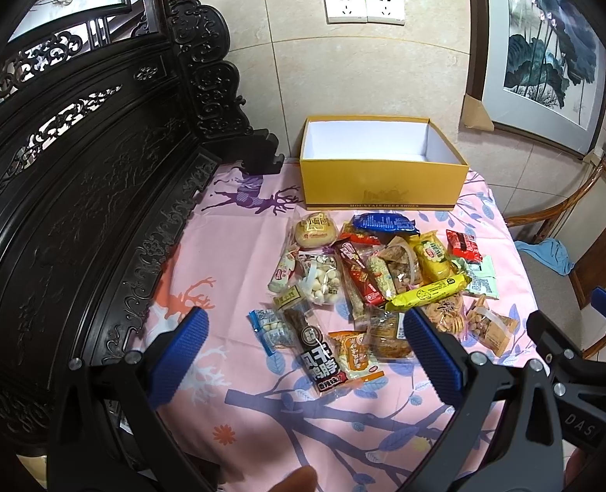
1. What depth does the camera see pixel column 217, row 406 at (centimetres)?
The estimated depth of pixel column 217, row 406 from the camera is 26.0 centimetres.
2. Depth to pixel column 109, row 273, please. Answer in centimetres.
The range from the camera to pixel column 109, row 273 is 27.5 centimetres.
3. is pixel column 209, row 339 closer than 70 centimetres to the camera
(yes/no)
Yes.
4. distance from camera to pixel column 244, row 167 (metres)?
The depth of pixel column 244, row 167 is 0.576 metres.
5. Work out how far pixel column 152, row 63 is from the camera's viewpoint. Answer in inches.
The range from the camera to pixel column 152, row 63 is 11.6 inches.
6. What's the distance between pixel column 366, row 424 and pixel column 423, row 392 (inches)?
The vector from pixel column 366, row 424 to pixel column 423, row 392 has a length of 3.4 inches.
